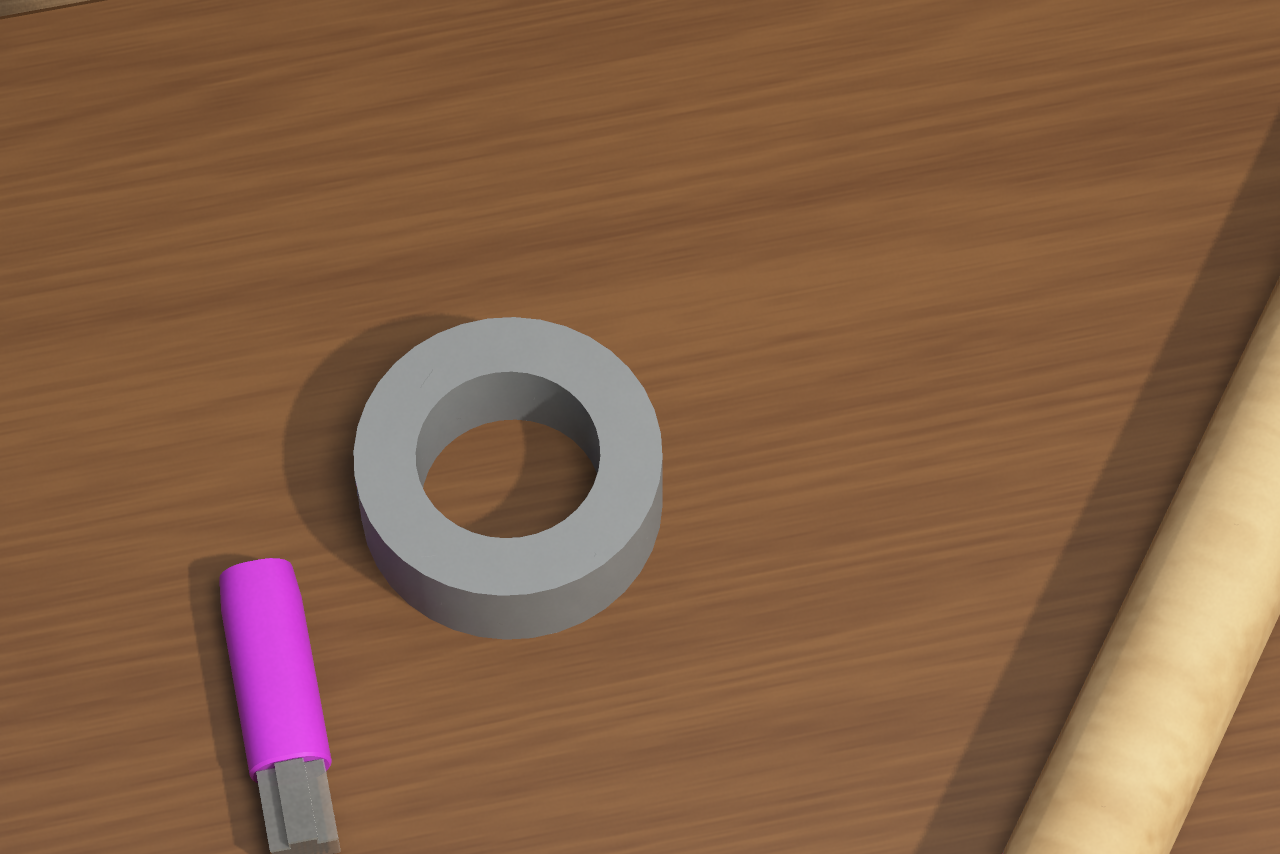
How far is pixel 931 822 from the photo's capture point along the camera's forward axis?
0.700 meters

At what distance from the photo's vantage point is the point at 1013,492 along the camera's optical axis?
0.727 metres

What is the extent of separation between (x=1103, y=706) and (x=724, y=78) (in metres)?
0.151

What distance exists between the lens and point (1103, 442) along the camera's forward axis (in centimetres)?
73.1

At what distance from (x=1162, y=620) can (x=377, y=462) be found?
0.450 feet

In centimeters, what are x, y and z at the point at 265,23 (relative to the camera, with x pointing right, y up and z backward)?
(-7.0, 7.6, -77.1)

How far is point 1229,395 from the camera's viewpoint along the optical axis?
0.714m

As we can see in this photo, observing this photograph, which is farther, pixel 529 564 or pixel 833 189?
pixel 833 189

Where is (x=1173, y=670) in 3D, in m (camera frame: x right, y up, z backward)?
(0.089, -0.041, -0.684)

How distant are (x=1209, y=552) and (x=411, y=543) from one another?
0.136 m

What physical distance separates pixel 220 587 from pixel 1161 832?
0.548 ft

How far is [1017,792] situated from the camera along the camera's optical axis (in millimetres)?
702

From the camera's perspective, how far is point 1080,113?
0.761m

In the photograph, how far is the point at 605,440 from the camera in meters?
0.711

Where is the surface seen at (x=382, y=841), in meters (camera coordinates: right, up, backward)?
(-0.044, -0.071, -0.699)

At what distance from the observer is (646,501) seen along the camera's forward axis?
27.78 inches

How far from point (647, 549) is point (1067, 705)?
78mm

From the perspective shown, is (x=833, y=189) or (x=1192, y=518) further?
(x=833, y=189)

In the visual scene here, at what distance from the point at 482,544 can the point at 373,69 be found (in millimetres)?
110

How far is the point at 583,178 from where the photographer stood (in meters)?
0.756

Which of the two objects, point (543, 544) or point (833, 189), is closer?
point (543, 544)
